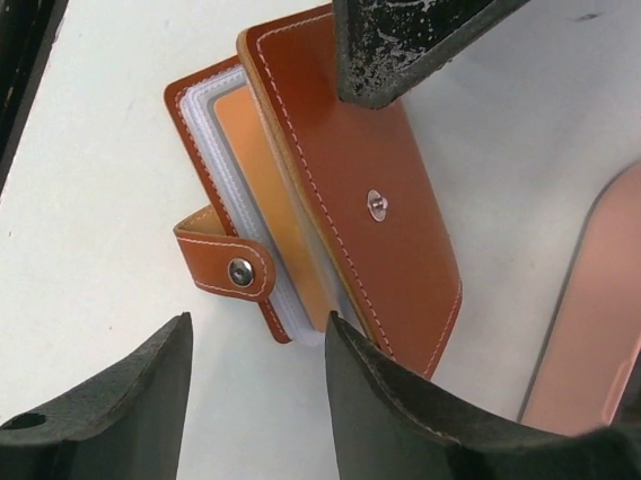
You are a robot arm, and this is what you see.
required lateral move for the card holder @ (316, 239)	right
